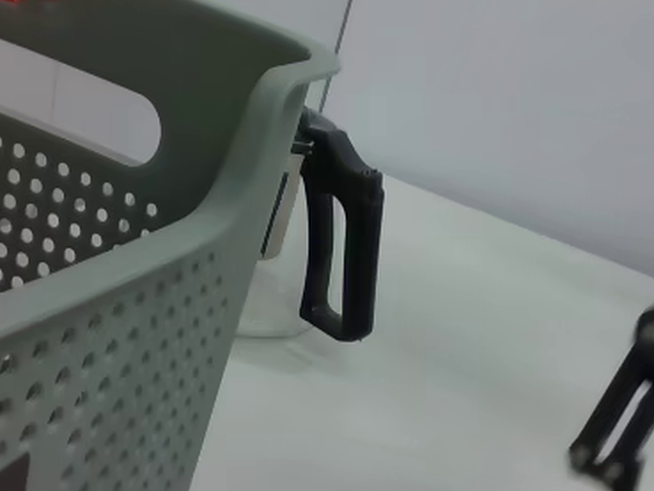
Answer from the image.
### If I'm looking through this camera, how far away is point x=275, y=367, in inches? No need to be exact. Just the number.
22

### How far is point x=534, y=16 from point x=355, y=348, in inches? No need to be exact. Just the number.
16

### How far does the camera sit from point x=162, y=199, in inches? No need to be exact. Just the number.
15

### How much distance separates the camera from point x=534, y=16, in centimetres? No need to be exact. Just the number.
90

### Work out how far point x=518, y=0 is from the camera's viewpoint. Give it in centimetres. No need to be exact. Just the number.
90

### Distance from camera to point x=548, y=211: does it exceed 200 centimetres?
no

